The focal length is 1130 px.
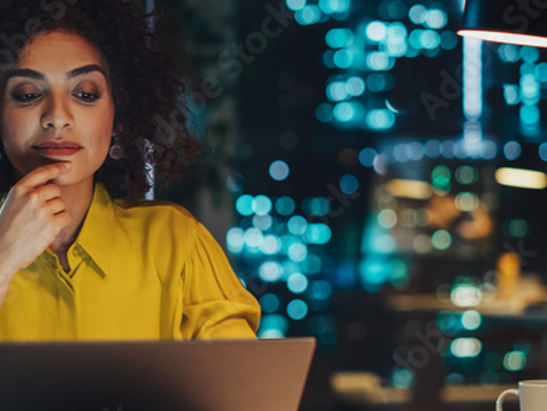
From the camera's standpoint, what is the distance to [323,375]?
440 cm

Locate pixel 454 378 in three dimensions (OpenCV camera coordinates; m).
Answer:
(0.76, 0.74, 4.94)

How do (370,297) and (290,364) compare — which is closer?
(290,364)

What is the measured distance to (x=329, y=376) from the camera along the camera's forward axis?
4.47m

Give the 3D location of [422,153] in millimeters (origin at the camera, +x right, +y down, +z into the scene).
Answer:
(624, -218, 4922)

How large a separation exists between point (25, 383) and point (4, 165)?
97cm

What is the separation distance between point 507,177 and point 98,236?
3437 millimetres

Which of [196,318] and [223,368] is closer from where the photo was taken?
[223,368]

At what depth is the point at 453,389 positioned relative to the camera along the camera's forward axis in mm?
4937

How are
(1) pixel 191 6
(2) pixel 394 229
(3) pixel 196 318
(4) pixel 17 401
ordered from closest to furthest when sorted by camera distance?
(4) pixel 17 401, (3) pixel 196 318, (1) pixel 191 6, (2) pixel 394 229

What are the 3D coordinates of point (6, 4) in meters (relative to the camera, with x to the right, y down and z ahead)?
(-0.47, -0.36, 1.96)

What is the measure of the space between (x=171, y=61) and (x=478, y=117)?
9.59ft

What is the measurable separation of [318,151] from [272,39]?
52cm

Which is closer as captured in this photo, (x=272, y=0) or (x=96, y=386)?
(x=96, y=386)

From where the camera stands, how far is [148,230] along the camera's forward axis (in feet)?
6.19

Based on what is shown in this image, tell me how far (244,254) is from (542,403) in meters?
2.92

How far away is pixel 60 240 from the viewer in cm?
181

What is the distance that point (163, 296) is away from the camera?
187 centimetres

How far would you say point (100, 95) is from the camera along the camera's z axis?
5.85ft

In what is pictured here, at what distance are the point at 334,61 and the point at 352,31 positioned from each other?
6.2 inches

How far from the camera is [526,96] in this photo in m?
4.93

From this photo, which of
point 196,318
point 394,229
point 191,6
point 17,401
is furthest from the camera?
point 394,229

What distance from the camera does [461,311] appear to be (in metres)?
4.93
